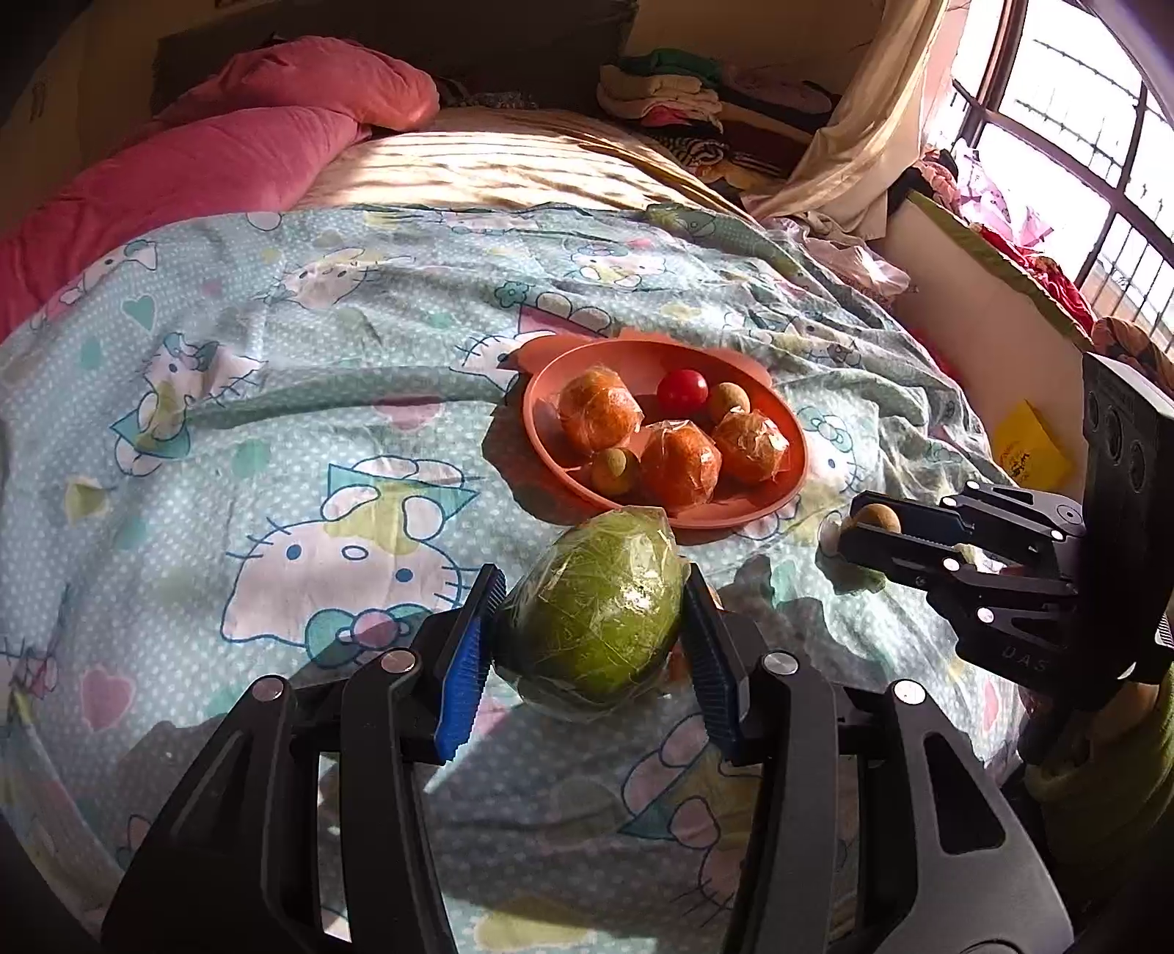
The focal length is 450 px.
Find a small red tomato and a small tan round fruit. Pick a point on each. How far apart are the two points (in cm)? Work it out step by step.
Small red tomato: pixel (682, 392), depth ≈ 25.3 cm
Small tan round fruit: pixel (613, 468), depth ≈ 20.7 cm
Offset in the image plane ≈ 6.1 cm
Depth offset = 25.3 − 20.7 = 4.6 cm
Distance = √(offset in the image plane² + depth offset²) = √(6.1² + 4.6²) = 7.6 cm
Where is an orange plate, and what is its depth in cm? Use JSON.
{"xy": [556, 359], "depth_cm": 24.3}
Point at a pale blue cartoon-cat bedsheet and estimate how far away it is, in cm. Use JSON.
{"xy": [266, 452], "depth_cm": 18.1}
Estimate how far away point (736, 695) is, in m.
0.071
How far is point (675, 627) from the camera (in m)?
0.101
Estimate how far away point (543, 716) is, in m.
0.142
